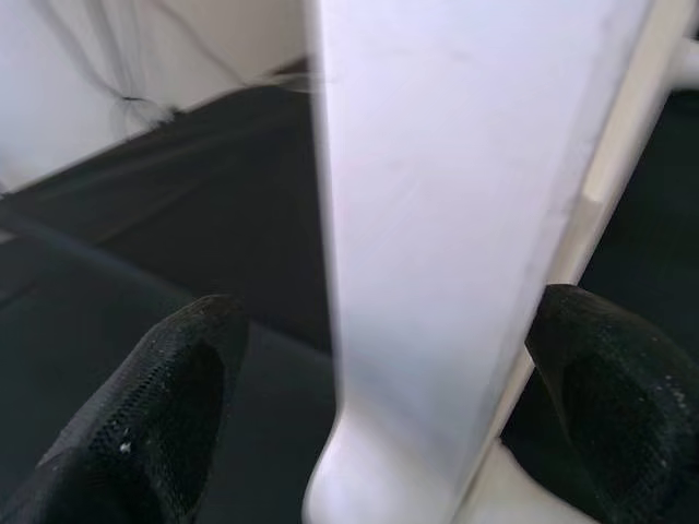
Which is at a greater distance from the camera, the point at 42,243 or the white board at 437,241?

point at 42,243

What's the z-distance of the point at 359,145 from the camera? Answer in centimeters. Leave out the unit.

7.2

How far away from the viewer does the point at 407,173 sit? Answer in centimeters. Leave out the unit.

7.0

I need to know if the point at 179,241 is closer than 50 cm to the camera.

yes

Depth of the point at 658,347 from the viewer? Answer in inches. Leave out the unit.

2.6

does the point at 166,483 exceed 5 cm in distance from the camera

yes

